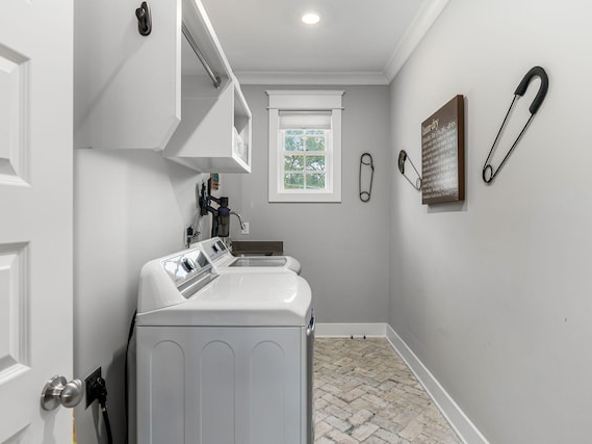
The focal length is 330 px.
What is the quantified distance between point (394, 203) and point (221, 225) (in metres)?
1.61

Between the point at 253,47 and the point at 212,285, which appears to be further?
the point at 253,47

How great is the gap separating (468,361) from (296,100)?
266 cm

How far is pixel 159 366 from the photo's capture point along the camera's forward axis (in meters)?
1.21

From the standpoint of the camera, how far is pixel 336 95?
327 centimetres

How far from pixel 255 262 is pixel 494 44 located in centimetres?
185

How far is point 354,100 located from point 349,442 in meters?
2.87

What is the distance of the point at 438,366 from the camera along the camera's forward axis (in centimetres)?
211

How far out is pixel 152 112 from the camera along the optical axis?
1.11 m

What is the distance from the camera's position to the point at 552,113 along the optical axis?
1.14m

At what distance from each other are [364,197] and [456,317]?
1.67 meters

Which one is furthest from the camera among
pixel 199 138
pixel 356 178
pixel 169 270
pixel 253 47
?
pixel 356 178

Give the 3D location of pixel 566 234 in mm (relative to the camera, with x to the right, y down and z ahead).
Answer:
(915, 42, 1083)

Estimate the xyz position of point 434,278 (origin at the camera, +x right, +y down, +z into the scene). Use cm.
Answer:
(94, 38, 221)

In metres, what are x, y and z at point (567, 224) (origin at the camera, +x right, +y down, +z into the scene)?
(0.92, 0.01, 1.08)

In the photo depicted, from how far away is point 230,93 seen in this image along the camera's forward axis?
5.73ft

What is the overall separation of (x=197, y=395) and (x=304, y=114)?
9.18ft

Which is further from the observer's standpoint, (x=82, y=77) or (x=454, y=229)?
(x=454, y=229)

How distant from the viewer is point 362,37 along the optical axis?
2.56 metres

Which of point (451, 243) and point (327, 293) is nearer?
point (451, 243)

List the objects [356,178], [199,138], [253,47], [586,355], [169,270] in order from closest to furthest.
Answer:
[586,355] < [169,270] < [199,138] < [253,47] < [356,178]

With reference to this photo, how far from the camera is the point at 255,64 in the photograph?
308 centimetres

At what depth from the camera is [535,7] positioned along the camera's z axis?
124 centimetres
